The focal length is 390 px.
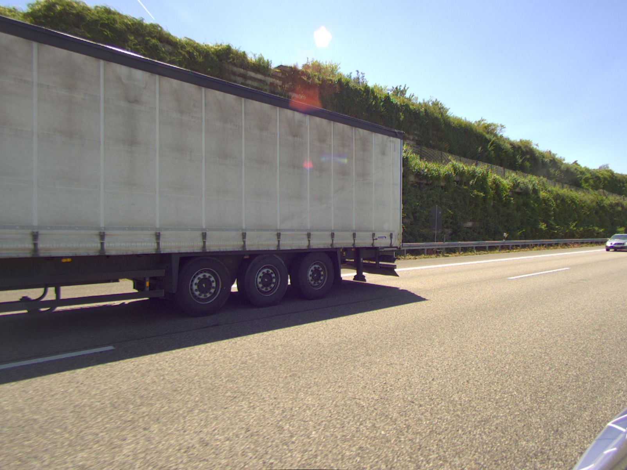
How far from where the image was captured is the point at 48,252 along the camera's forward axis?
16.8 feet

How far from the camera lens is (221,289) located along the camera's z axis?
22.9 feet

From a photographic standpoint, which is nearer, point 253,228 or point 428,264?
point 253,228

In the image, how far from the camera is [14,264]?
533 centimetres

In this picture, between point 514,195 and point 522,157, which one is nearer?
point 514,195

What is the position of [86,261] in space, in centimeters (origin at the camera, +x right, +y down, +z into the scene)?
(-347, 39, 590)

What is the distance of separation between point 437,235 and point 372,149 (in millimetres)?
19810

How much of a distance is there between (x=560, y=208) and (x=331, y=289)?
156 ft

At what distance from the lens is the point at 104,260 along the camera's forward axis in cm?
606

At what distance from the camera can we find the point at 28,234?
4949mm

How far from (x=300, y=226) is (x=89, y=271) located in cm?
385

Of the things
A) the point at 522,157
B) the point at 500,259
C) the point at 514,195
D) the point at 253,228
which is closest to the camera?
the point at 253,228

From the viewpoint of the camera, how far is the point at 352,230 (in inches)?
357

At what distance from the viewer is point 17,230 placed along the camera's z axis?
488cm

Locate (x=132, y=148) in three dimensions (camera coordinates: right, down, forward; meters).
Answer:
(-2.74, -1.26, 5.82)

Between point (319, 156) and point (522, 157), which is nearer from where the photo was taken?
point (319, 156)

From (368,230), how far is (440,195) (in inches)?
857

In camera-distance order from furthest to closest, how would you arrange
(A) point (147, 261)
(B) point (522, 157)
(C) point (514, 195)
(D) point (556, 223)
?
(B) point (522, 157)
(D) point (556, 223)
(C) point (514, 195)
(A) point (147, 261)

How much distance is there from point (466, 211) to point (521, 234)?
8220mm

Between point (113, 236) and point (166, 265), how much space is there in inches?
48.7

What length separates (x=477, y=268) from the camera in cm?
1508

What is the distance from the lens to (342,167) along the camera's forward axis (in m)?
8.81

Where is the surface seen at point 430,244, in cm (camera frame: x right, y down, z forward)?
(669, 51, 2235)
